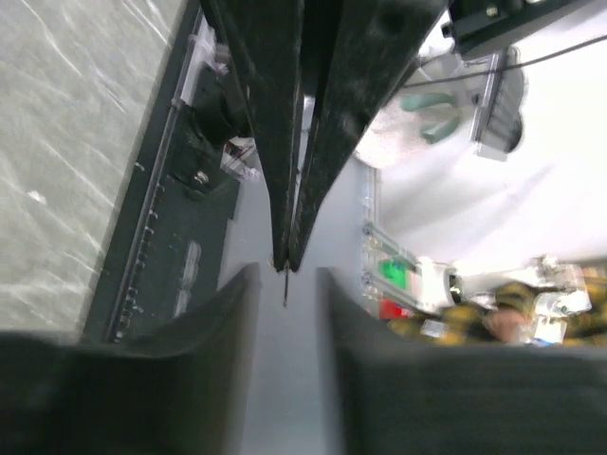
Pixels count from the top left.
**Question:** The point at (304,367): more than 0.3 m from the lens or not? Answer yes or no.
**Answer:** yes

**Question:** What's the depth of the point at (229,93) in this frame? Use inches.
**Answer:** 17.9 in

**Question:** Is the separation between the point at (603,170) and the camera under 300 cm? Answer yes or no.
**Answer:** yes

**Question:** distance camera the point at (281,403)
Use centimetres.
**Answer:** 54.4 cm

